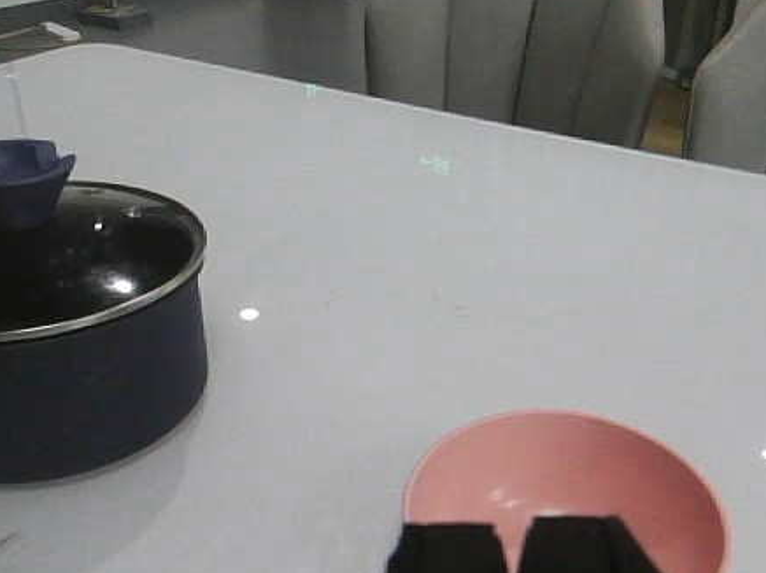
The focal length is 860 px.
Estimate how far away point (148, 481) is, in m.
0.432
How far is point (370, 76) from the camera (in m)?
1.396
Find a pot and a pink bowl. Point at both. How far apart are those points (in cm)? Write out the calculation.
Pot: at (70, 337), depth ≈ 38.1 cm
Pink bowl: at (507, 468), depth ≈ 40.8 cm
Difference in the image plane ≈ 20.1 cm
Depth difference = 40.8 − 38.1 = 2.7 cm
Distance = √(difference in the image plane² + depth difference²) = √(20.1² + 2.7²) = 20.3 cm
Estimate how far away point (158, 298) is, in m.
0.408
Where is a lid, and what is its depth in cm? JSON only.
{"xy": [118, 247], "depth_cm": 45.1}
